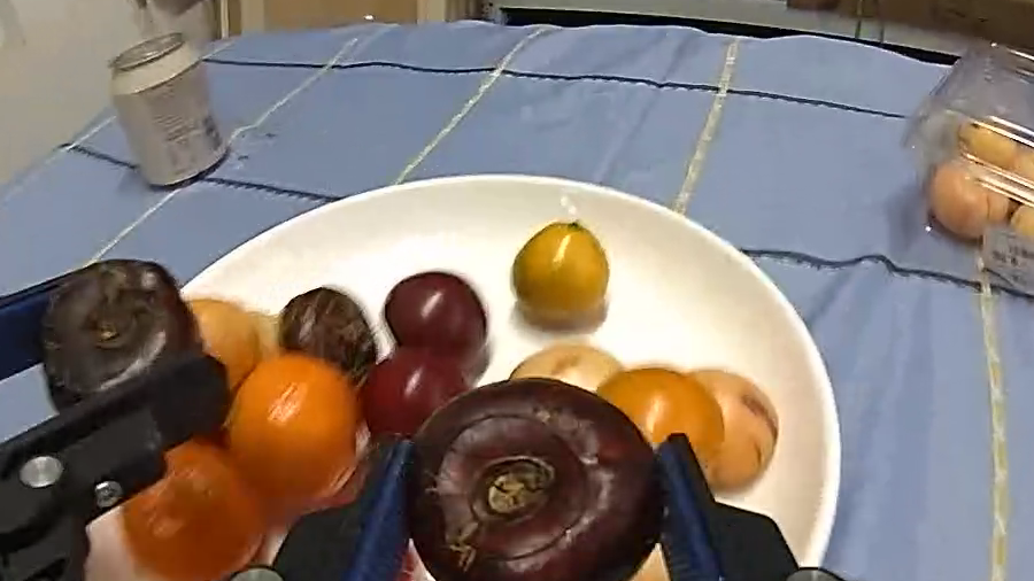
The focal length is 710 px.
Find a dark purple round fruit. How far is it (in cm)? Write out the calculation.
Pixel: (538, 518)
Endpoints: (426, 567), (638, 429)
Size in the image = √((638 - 426)² + (567 - 429)²) = 253 px
True size ≈ 4.0 cm
Distance from the camera = focal length · true size / size in the image = 710 · 4.0 / 253 = 11.2 cm
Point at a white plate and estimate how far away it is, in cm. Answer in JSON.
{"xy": [727, 260], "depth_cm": 25.8}
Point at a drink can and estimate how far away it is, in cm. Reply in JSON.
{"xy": [167, 128], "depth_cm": 39.8}
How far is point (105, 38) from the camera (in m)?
1.228
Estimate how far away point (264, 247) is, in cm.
29.5
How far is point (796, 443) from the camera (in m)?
0.201
